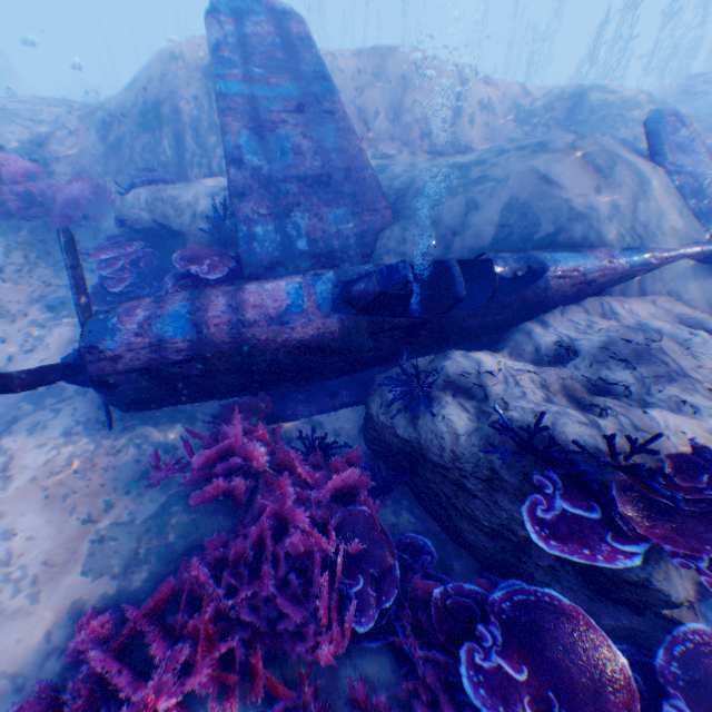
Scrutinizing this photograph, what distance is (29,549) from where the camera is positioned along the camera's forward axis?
3553 millimetres

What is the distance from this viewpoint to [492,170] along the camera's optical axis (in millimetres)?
5465

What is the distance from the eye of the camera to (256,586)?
3.10 metres

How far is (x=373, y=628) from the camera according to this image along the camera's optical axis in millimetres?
3045

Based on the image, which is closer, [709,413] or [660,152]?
[709,413]

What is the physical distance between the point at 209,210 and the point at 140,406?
13.1 ft

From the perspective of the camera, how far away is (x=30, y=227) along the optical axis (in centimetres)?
800

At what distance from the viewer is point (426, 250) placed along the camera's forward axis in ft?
18.2

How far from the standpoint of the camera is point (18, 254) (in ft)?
24.9

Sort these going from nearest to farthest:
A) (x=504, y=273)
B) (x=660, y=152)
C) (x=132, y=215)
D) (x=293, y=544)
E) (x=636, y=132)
(x=293, y=544) < (x=504, y=273) < (x=660, y=152) < (x=132, y=215) < (x=636, y=132)

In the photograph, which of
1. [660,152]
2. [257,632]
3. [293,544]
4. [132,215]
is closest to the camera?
[257,632]

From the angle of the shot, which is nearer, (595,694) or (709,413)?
(595,694)

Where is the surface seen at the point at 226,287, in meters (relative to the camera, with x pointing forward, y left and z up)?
(4.33, 1.58, 0.83)

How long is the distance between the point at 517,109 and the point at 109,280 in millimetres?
9681

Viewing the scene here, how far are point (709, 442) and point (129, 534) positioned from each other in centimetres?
541

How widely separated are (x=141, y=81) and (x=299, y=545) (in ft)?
37.8

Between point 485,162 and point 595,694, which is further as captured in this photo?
point 485,162

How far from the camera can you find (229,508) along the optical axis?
13.1 ft

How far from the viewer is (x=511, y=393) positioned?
12.1ft

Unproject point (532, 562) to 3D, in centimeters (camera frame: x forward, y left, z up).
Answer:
(337, -167, -195)

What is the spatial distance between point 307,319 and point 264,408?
1408 millimetres

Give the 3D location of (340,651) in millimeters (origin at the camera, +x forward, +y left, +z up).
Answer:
(2863, 121, -2376)

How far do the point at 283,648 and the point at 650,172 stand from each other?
298 inches
